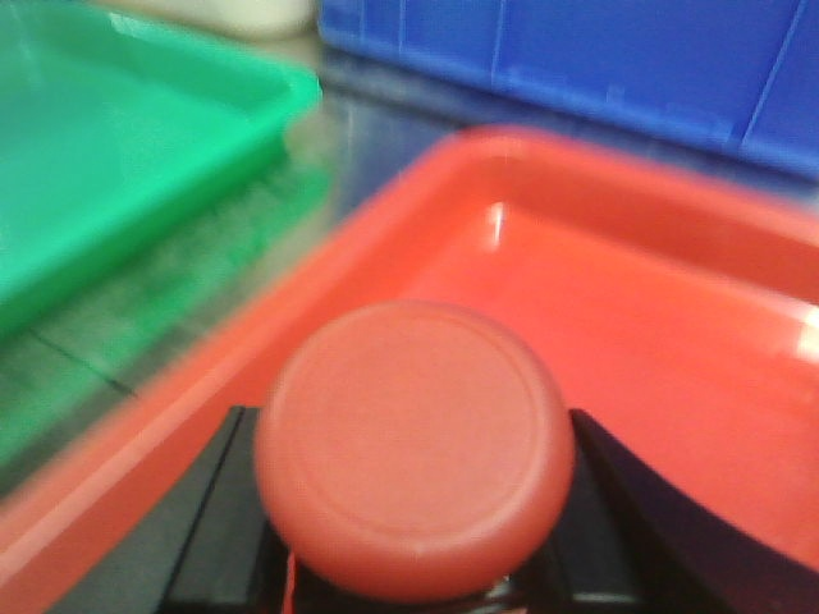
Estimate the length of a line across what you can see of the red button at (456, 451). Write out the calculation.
True size: about 4.3 cm
Endpoints: (255, 451), (573, 451)
Size in the image = 573 - 255 = 318 px
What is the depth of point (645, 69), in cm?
33.1
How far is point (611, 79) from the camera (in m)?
0.343
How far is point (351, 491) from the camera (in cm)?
7.2
